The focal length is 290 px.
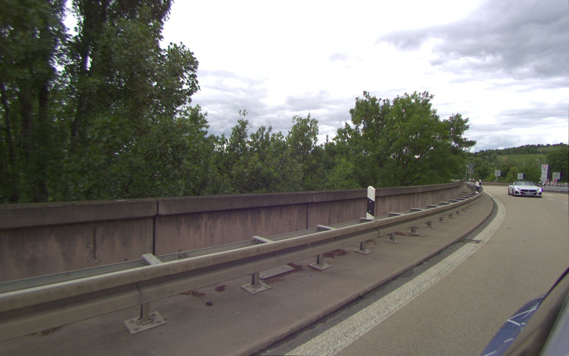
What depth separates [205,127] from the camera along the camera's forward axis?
17.7 metres

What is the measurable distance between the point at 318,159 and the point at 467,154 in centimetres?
1161

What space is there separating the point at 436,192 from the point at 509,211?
152 inches

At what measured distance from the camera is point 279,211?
527cm

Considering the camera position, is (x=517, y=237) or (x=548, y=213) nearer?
(x=517, y=237)

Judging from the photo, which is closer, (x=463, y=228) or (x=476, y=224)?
(x=463, y=228)

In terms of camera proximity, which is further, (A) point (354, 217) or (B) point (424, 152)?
(B) point (424, 152)

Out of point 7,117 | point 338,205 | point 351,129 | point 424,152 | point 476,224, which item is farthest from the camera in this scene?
point 424,152

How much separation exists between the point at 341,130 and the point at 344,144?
120 inches

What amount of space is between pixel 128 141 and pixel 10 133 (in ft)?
8.95

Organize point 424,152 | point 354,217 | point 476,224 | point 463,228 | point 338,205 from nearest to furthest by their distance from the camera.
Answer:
point 338,205, point 354,217, point 463,228, point 476,224, point 424,152

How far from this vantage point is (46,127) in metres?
4.63

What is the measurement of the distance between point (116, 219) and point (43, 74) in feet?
6.86

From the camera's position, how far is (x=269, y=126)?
750 inches

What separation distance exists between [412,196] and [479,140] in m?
16.8

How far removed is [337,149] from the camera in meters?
22.9

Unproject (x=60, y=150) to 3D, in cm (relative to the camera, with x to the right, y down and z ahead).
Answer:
(-349, -37, 466)

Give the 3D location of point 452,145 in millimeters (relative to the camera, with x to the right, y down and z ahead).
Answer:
(13388, -2205, 22978)

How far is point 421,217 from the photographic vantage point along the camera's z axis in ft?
22.0

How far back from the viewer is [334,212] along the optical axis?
6.52 meters

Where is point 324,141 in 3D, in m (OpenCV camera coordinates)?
(3.99, -2.87, 26.54)

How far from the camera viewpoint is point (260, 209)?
498 centimetres

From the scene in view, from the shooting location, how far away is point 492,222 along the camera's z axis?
9.87 meters
